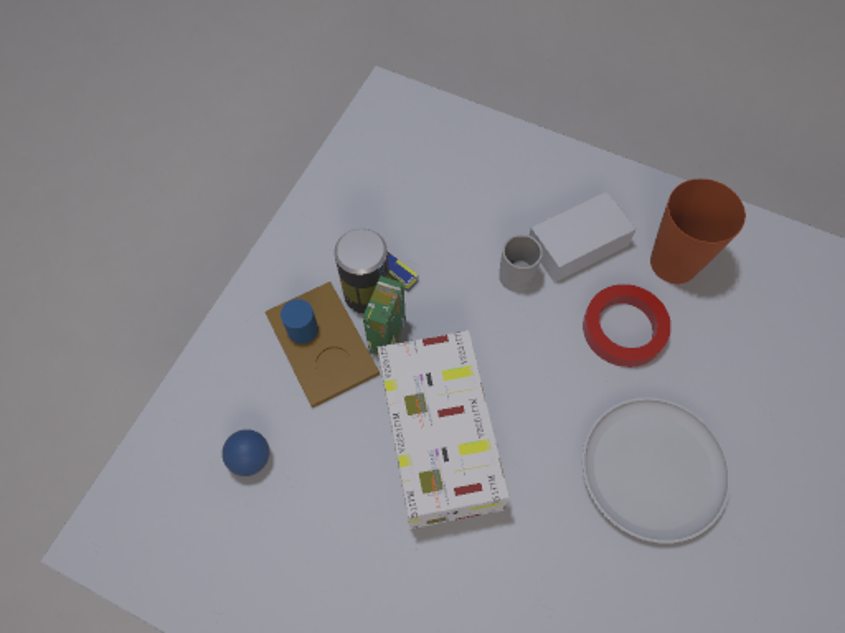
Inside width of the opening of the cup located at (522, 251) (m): 0.05m
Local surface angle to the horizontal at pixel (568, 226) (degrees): 0°
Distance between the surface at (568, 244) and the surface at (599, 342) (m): 0.14m
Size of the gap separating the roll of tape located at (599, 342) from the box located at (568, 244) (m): 0.05m
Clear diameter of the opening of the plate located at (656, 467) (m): 0.17m
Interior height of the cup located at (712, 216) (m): 0.13m
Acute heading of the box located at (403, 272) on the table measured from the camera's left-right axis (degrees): 41°
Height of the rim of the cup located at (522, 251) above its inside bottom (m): 0.06m
